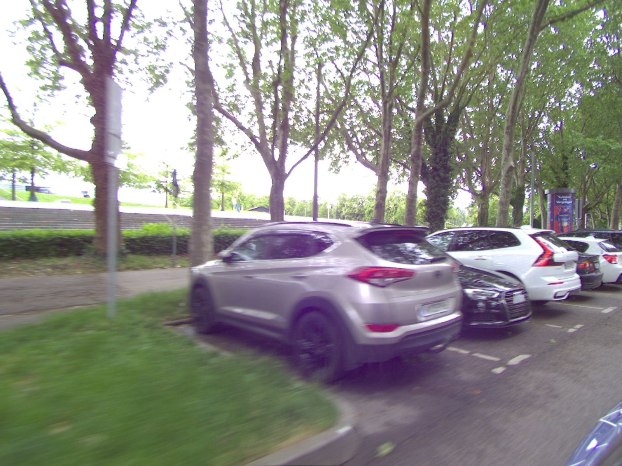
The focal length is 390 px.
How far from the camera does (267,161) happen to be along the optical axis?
56.8 feet

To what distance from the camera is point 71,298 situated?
7.85 m

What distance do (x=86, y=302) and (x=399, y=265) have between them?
6756 millimetres

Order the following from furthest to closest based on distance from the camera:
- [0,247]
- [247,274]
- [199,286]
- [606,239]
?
[0,247]
[606,239]
[199,286]
[247,274]

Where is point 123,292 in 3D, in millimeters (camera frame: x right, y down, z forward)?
(-4292, 1302, 8713)

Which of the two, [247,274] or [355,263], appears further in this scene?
[247,274]

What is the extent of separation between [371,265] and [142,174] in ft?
118

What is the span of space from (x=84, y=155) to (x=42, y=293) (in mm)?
6076

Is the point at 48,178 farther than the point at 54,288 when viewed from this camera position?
Yes

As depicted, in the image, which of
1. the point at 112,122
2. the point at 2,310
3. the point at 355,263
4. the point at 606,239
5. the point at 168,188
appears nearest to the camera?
the point at 355,263

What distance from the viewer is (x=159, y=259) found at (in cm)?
1329

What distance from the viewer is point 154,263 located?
1288 centimetres

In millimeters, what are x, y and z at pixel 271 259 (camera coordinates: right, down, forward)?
(-488, 319, 4725)

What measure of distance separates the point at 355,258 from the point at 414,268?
1.84ft

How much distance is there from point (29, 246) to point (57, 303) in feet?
20.8

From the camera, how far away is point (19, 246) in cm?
1203

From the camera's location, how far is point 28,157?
2688cm

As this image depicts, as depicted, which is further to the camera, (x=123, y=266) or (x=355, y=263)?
(x=123, y=266)

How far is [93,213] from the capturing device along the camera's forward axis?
41.6 ft

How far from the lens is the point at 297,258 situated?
14.4 ft

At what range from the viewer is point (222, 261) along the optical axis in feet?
18.4

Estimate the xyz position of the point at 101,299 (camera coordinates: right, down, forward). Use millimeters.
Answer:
(-4325, 1322, 7866)

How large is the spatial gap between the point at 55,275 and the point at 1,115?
7.48 m
